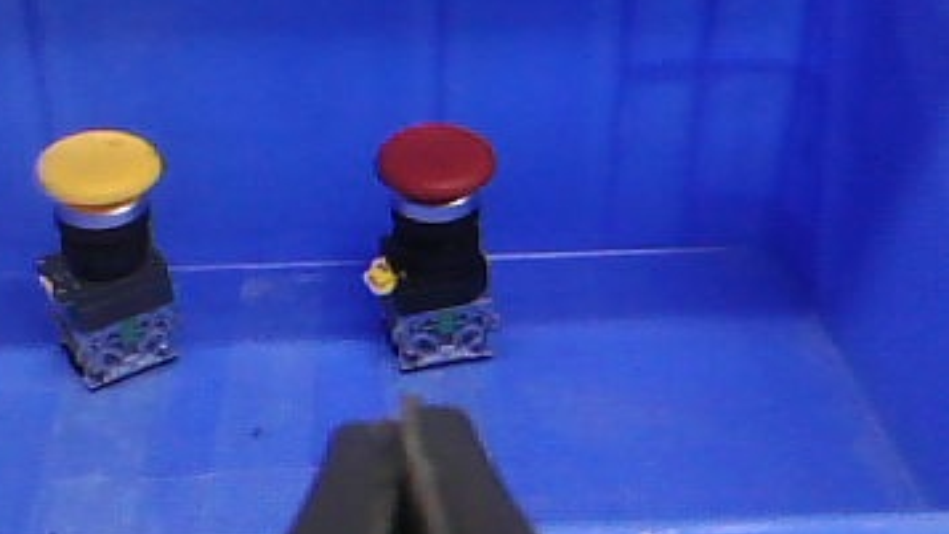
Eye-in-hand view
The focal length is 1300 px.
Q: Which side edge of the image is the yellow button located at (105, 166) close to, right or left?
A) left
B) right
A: A)
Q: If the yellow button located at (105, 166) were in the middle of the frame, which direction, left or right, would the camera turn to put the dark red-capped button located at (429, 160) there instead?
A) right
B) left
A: A)
